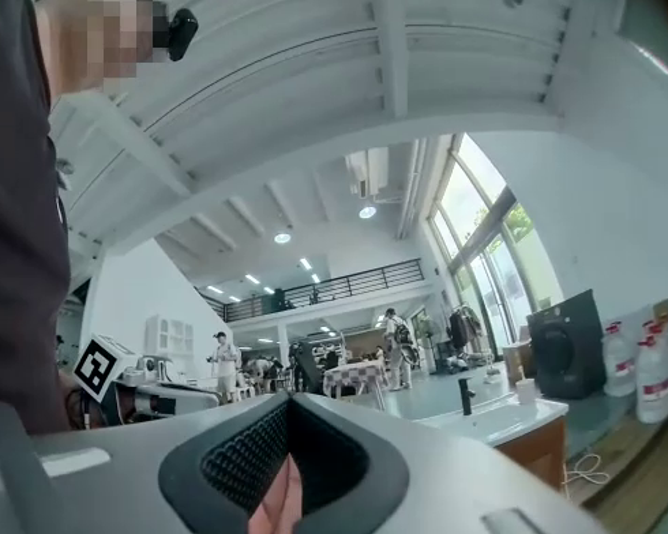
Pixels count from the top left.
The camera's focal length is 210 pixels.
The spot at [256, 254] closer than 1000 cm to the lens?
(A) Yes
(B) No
A
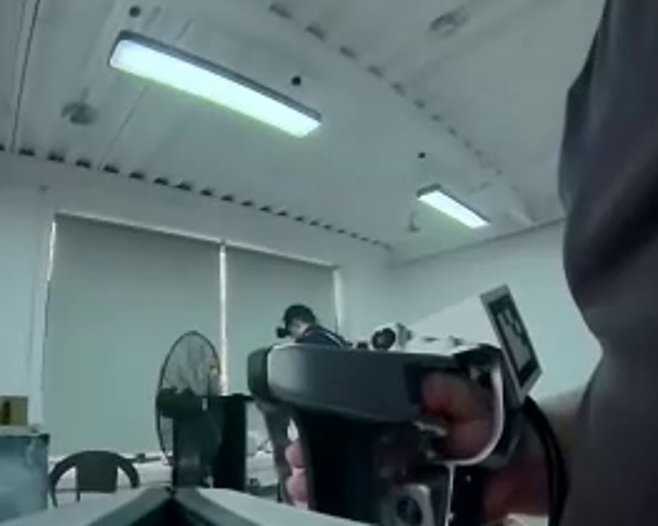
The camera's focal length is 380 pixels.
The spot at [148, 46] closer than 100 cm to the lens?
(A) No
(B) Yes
A
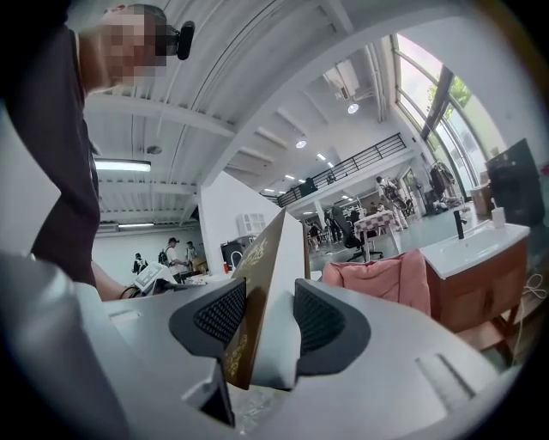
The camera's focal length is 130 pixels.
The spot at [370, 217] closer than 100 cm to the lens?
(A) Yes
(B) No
B
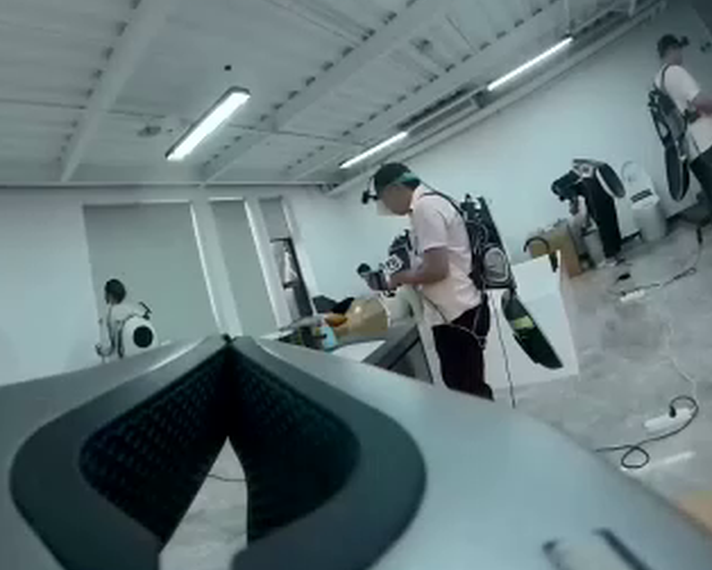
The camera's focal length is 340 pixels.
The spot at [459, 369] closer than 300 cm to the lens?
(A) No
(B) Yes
B
